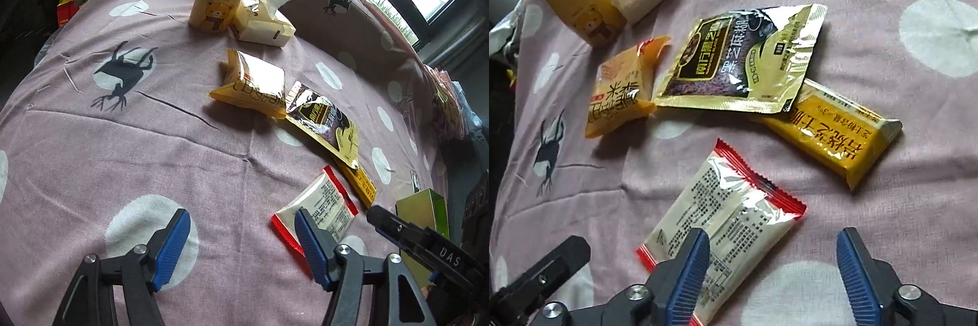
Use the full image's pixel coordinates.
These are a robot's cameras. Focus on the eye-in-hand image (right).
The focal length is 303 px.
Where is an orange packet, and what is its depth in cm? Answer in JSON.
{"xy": [622, 91], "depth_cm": 21.6}
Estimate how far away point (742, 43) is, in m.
0.21
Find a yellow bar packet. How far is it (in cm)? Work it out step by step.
Position in the image: (836, 135)
Endpoints: (807, 153), (847, 98)
Apparent size = √((847 − 807)² + (153 − 98)²) = 68 px
Physical size ≈ 3.7 cm
Depth = focal length × physical size ÷ apparent size = 303 × 3.7 ÷ 68 = 16.5 cm
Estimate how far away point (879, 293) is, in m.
0.08
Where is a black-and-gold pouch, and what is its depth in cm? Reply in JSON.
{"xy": [743, 61], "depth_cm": 20.1}
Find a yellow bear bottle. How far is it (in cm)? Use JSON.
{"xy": [581, 7], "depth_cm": 26.7}
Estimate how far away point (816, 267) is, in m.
0.14
